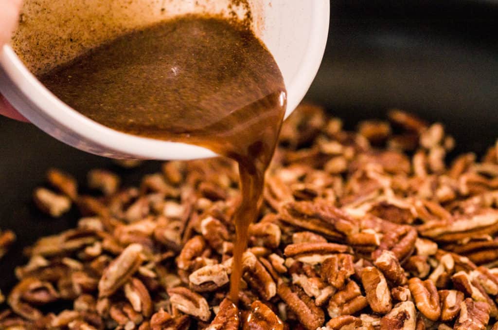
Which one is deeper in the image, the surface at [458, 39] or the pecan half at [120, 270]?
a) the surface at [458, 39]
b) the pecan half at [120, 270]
a
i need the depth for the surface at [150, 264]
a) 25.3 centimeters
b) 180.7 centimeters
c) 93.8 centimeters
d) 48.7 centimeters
a
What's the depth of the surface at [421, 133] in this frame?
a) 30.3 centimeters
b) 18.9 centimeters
a
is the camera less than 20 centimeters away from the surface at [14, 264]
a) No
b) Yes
a
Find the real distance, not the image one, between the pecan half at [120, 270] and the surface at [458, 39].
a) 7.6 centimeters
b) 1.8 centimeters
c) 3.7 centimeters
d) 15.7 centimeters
d
